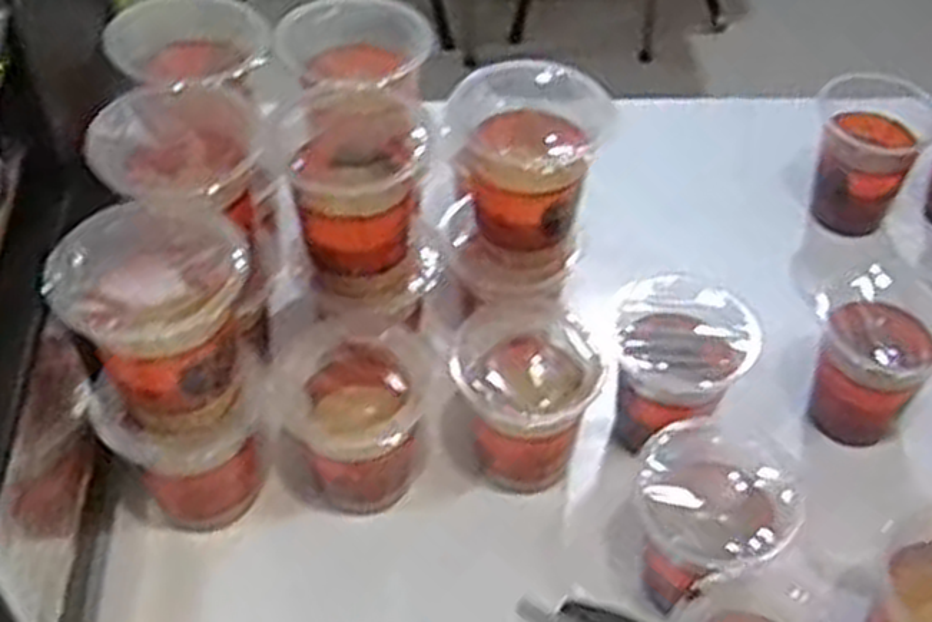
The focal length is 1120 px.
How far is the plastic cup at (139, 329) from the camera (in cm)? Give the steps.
Edges: (145, 201), (147, 428)
Physical size ~ 11.6 cm
Size in pixels = sqrt((147 - 145)**2 + (428 - 201)**2) = 227 px
Distance = focal length * physical size / size in pixels = 1120 * 11.6 / 227 = 57.2 cm
